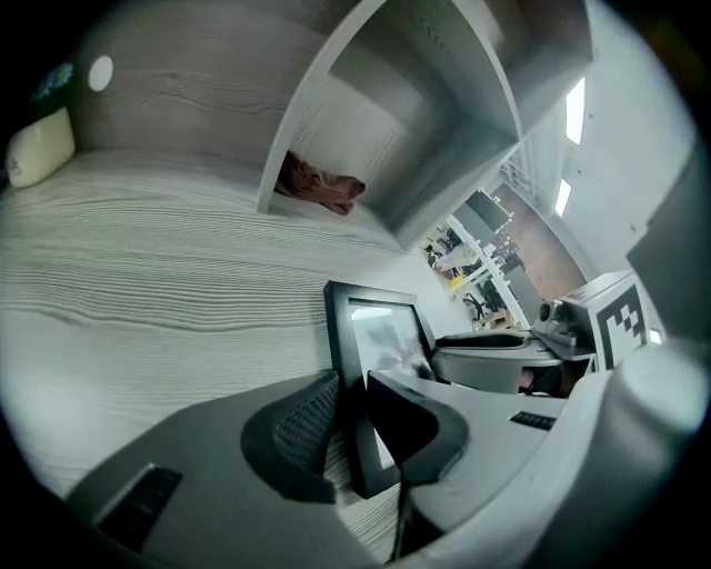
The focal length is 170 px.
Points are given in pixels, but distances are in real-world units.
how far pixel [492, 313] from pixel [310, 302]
about 3.10 m

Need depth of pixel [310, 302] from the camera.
about 0.13 m

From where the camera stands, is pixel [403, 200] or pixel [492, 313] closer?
pixel [403, 200]

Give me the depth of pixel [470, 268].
about 2.73 m

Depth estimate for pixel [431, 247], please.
about 3.03 m

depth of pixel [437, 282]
about 0.32 m

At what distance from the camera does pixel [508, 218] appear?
about 1.62 m

